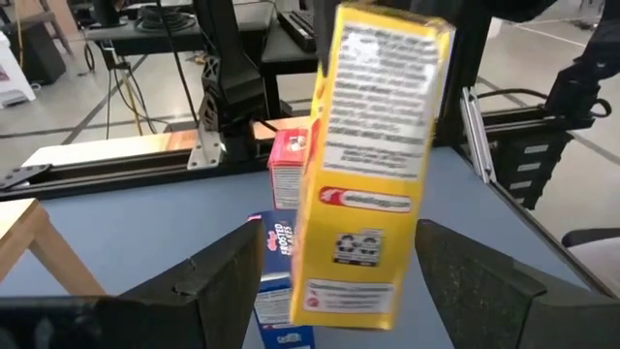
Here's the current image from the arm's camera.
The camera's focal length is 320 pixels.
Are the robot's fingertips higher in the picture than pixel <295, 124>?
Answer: No.
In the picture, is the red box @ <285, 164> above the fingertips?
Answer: Yes.
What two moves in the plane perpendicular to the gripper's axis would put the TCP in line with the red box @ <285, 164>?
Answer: The gripper should go 3.9 cm to the left and 4.1 cm down.
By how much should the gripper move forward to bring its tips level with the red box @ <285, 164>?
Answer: Still 20.9 cm.
